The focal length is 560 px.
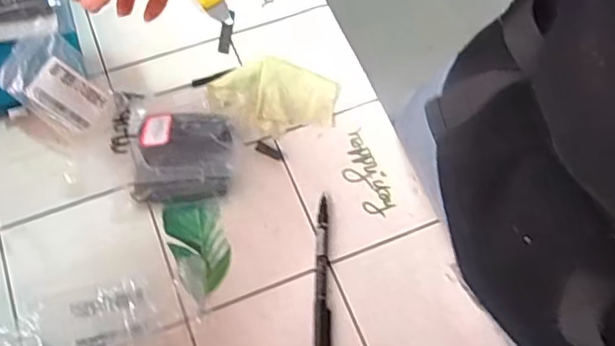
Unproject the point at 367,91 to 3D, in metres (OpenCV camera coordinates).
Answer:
(0.053, -0.074, 0.507)

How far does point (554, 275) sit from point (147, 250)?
0.283 metres

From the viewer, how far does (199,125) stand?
0.455 metres

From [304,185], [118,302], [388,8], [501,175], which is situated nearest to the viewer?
[501,175]

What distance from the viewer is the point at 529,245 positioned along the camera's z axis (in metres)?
0.322

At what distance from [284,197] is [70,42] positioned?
0.225m

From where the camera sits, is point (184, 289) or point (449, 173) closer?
point (449, 173)

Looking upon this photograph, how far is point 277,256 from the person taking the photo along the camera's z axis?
44.8cm

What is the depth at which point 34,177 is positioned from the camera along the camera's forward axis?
0.445m

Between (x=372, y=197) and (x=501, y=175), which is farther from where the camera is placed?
(x=372, y=197)

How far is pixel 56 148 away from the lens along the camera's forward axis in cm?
45.1

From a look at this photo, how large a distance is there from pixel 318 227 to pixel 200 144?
0.117m

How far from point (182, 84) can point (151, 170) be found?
0.093 metres

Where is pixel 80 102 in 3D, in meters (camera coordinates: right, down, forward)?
(-0.187, -0.058, 0.441)

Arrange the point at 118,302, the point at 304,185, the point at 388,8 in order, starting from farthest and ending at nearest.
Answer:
the point at 388,8, the point at 304,185, the point at 118,302

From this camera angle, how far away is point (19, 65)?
429 millimetres

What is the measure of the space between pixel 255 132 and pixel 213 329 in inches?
6.49

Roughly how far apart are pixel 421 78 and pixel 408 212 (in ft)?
0.645

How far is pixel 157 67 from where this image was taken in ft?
1.620

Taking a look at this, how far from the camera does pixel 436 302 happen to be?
17.75 inches

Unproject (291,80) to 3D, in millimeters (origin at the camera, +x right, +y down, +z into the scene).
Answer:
(-15, -83, 498)

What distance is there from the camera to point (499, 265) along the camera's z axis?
339mm
